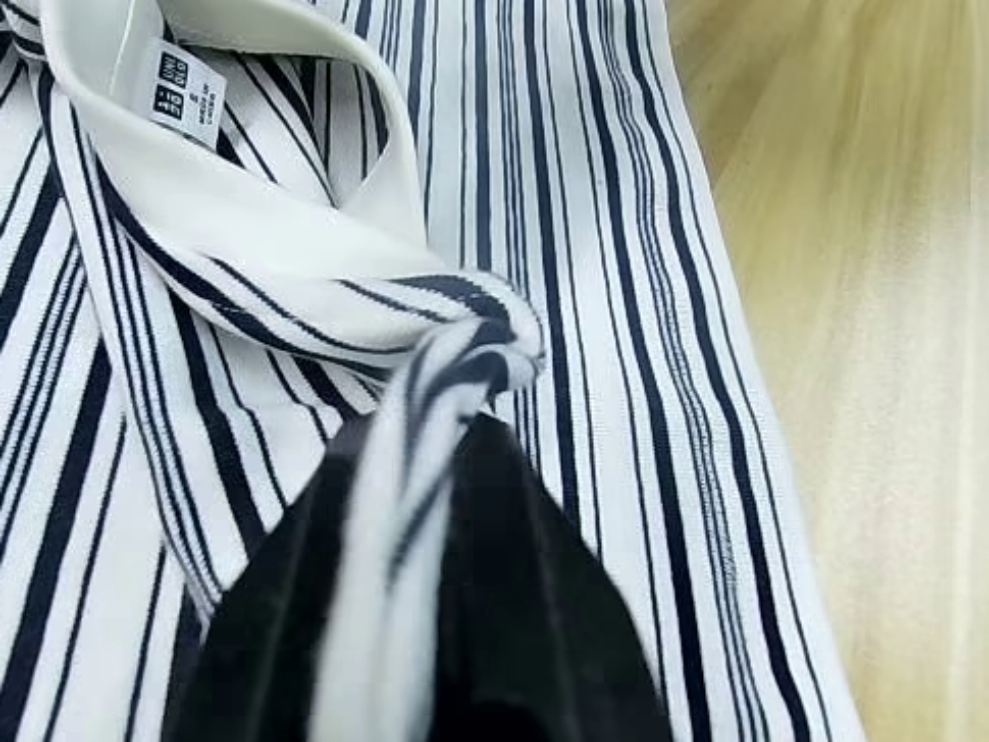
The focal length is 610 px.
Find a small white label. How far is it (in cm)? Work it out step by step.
Pixel: (184, 90)
Edge pixels: (147, 75), (221, 110)
Size in pixels = √((221 − 147)² + (110 − 75)²) = 82 px
Real size ≈ 1.7 cm
Depth = focal length × real size ÷ size in pixels = 610 × 1.7 ÷ 82 = 12.6 cm
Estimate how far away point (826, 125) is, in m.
0.230
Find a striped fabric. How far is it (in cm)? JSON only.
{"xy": [84, 345], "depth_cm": 11.6}
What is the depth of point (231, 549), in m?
0.098
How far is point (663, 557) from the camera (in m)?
0.124
